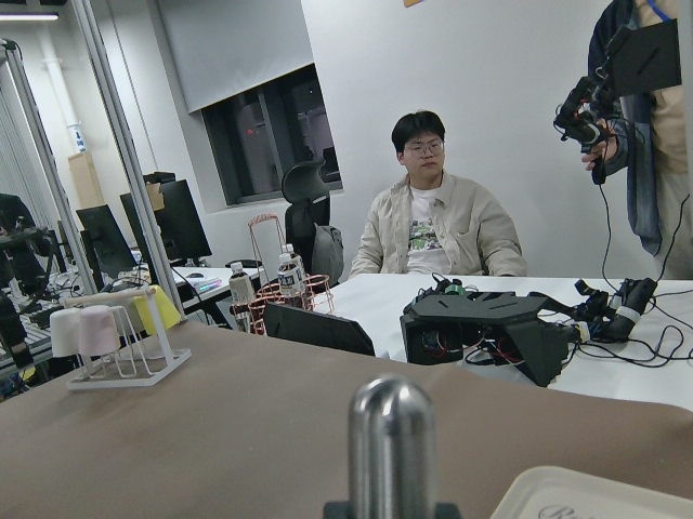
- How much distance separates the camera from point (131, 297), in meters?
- 1.001 m
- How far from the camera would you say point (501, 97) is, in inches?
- 96.3 in
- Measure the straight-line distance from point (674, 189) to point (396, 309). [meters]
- 0.802 m
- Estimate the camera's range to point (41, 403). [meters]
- 1.000 m
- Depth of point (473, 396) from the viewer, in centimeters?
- 66.7 cm
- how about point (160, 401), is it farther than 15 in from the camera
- yes
